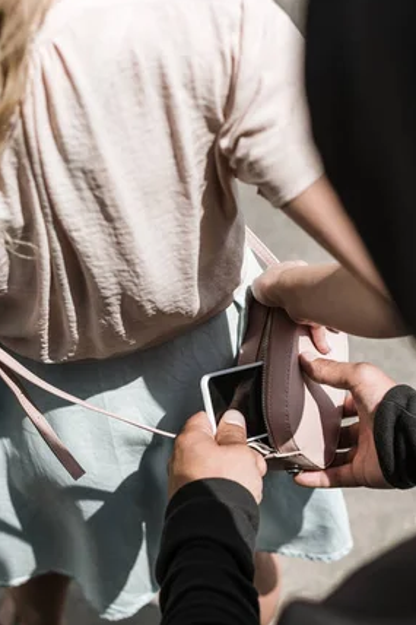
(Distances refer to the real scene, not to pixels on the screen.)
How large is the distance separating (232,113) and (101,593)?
81cm

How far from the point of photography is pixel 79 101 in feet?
2.91

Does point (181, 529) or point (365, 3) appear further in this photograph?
point (181, 529)

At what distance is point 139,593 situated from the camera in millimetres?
1485

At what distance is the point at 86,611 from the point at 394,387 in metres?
1.04

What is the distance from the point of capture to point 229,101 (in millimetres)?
893

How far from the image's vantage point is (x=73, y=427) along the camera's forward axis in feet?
4.16

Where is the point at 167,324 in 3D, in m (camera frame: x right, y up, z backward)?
(-0.04, -0.01, -1.15)

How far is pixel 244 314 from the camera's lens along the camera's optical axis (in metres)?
1.28

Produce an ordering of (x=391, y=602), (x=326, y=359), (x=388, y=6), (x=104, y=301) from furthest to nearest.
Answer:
(x=326, y=359), (x=104, y=301), (x=391, y=602), (x=388, y=6)

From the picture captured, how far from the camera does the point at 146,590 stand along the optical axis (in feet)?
4.90

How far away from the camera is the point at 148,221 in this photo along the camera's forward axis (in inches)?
39.2

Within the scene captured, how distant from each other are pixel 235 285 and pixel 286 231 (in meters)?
1.43

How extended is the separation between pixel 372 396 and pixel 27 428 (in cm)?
41

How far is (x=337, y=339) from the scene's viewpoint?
51.3 inches

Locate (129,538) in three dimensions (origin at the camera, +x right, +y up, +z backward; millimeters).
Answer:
(-104, -298, -1412)

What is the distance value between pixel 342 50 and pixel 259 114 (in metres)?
0.38

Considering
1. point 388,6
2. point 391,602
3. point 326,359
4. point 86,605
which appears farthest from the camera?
point 86,605

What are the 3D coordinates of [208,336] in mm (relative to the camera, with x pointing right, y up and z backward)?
(0, -28, -1247)

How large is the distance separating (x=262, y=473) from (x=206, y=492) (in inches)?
6.6

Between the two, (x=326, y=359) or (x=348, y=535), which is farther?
(x=348, y=535)

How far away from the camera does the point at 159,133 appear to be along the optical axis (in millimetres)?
918
